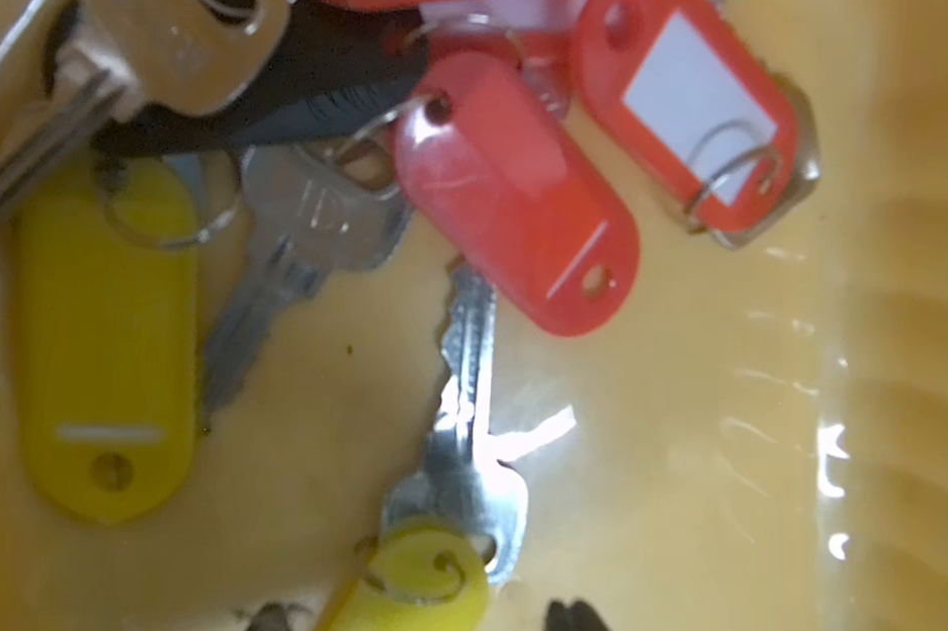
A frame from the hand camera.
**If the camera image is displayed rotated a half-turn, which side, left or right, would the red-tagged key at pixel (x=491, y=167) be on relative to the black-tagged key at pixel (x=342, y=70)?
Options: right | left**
left

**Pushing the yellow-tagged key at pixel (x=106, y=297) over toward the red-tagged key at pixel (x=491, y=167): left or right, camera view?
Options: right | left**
right

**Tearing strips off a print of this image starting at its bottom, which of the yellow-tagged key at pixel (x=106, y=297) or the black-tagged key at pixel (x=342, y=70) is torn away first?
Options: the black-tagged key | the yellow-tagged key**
the yellow-tagged key

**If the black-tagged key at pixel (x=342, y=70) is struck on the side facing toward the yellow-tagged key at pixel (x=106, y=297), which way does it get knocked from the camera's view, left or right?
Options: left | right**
right

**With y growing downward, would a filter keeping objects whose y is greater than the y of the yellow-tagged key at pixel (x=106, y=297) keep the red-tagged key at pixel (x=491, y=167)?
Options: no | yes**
no

